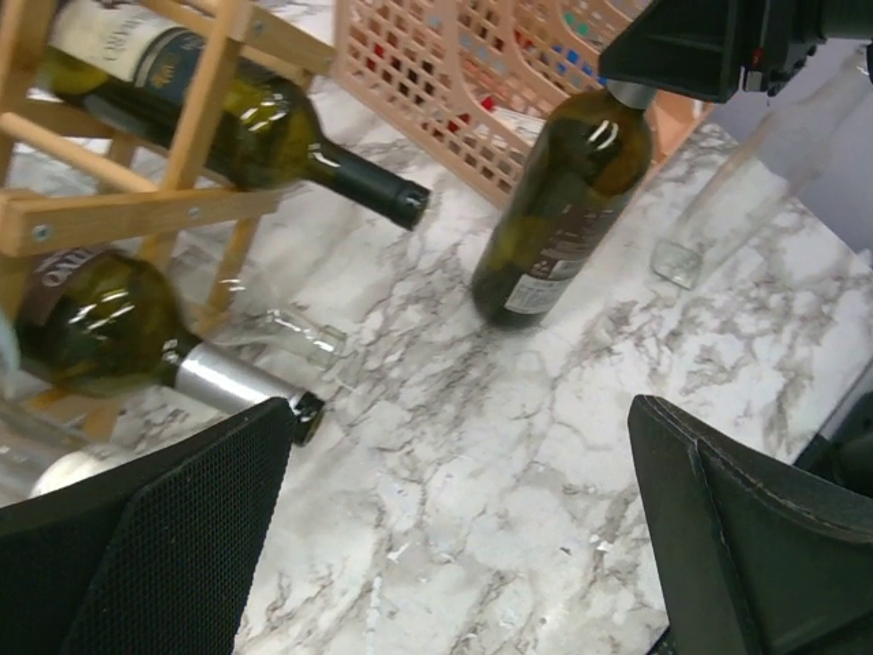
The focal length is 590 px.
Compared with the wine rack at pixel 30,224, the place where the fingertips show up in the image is lower.
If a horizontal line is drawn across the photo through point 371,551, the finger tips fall above it.
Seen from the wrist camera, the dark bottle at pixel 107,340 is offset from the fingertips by 17cm to the left.
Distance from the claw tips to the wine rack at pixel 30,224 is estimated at 19cm.
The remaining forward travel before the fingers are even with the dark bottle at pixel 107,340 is 9cm.
